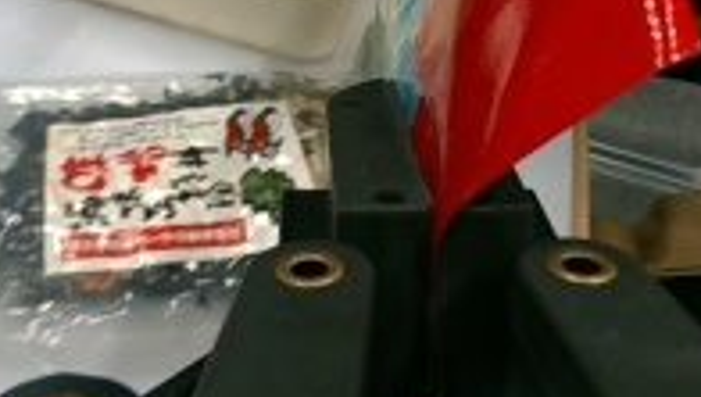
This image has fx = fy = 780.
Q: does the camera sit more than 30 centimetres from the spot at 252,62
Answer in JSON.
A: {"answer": true}
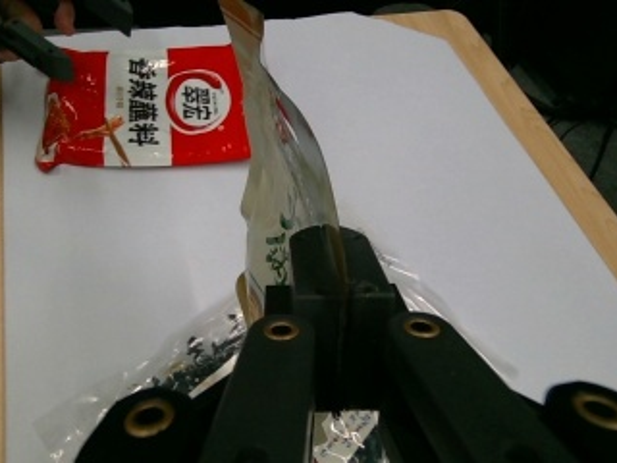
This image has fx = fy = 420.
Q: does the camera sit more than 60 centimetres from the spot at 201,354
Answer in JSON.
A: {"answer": false}
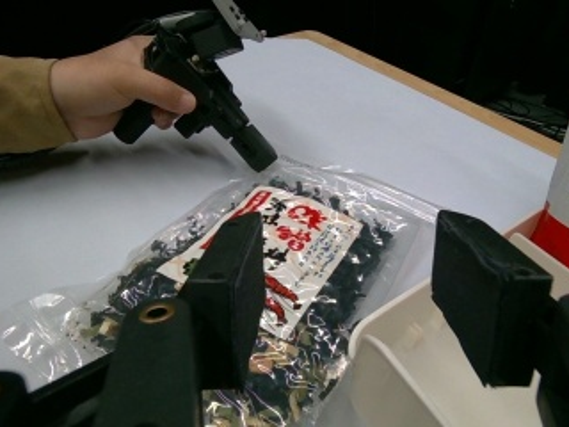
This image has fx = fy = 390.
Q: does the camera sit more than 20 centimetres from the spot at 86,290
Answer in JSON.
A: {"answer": true}
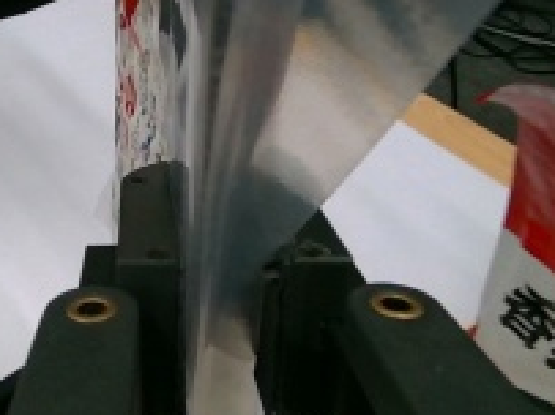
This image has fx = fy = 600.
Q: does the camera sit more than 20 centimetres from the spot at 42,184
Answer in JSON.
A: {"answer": true}
